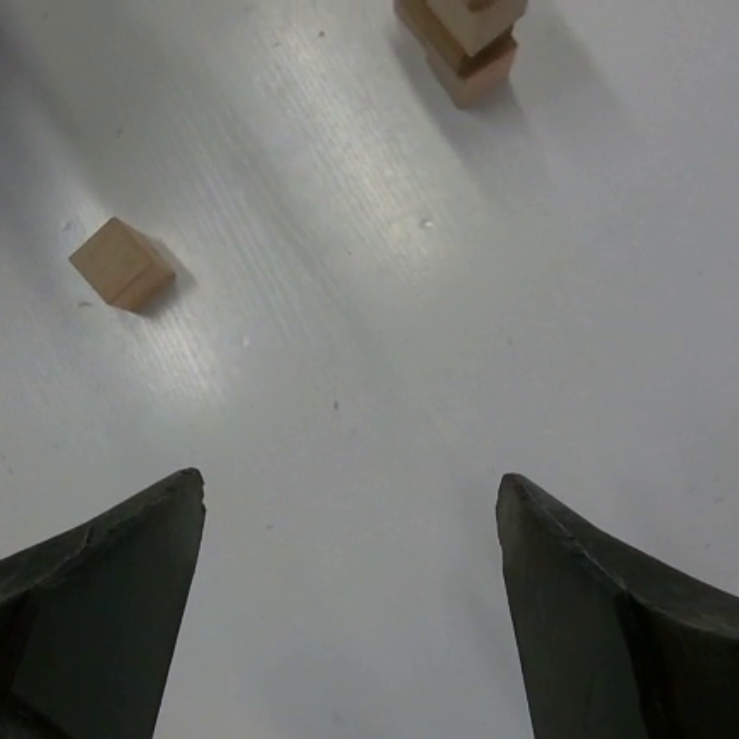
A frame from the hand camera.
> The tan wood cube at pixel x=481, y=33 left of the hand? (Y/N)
N.
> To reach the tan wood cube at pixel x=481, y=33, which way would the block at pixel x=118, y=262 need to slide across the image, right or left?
Right.
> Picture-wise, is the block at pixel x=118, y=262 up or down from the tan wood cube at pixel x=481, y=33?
Down.
